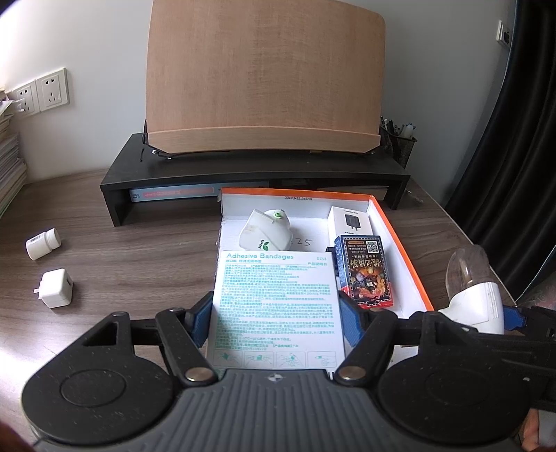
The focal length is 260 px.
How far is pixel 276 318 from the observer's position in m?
0.122

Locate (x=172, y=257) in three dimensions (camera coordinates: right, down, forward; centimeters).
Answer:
(-13.3, 2.4, 31.1)

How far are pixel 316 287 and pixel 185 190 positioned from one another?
321 mm

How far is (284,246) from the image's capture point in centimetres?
30.0

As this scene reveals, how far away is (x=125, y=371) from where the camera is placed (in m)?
0.055

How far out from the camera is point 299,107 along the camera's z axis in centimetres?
36.3

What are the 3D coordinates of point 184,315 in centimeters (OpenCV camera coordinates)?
(-3.9, 3.3, 10.3)

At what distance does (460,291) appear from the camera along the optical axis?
0.146m

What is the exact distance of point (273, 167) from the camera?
35.1 cm

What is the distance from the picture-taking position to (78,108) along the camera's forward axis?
1.190 ft

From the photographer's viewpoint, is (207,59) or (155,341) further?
(207,59)

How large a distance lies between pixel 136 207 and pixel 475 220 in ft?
2.958

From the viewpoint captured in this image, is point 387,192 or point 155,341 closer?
point 155,341

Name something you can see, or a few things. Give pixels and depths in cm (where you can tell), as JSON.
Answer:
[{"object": "card deck", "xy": [367, 271], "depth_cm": 27.7}, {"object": "charger box", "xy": [349, 221], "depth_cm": 35.1}, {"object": "desk", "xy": [139, 264], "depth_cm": 29.5}, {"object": "white pill bottle", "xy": [43, 243]}, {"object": "charger cube", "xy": [56, 289], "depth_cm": 21.6}, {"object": "orange-edged tray", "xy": [396, 242], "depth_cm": 30.4}]

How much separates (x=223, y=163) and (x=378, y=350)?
325 millimetres

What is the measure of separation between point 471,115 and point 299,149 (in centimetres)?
64.3

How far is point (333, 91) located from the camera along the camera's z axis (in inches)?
14.18

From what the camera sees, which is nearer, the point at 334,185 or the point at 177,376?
the point at 177,376
